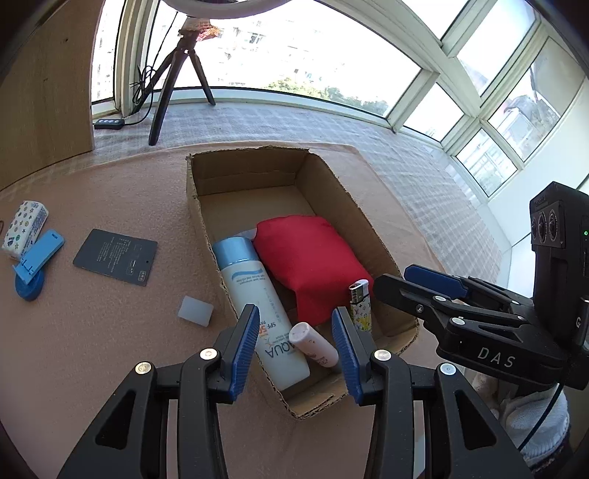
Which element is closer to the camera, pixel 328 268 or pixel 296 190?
pixel 328 268

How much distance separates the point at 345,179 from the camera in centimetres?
39.9

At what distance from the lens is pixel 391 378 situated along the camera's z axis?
0.06 metres

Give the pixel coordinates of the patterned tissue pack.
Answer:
(23, 228)

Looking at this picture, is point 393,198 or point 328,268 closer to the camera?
point 328,268

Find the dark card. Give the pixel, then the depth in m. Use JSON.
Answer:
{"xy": [115, 256], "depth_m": 0.182}

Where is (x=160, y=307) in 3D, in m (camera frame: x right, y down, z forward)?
(-0.127, 0.052, 0.180)

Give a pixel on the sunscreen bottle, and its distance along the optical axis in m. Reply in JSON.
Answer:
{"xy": [253, 295], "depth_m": 0.186}

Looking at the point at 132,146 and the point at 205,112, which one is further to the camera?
the point at 205,112

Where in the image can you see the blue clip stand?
(35, 265)

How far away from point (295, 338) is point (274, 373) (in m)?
0.03

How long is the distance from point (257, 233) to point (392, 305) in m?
0.14

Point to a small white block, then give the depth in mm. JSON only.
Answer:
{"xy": [196, 310], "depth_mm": 186}

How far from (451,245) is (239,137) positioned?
534 mm

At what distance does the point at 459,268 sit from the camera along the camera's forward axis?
433 mm

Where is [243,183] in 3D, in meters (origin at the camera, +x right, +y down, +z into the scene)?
(-0.067, -0.086, 0.276)

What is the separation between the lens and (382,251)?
241 mm

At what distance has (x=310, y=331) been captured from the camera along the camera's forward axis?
172mm

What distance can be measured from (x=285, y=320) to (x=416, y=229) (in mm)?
355

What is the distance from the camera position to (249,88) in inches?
17.74

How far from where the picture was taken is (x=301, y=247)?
21.3cm

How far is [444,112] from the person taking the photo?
86.4 centimetres
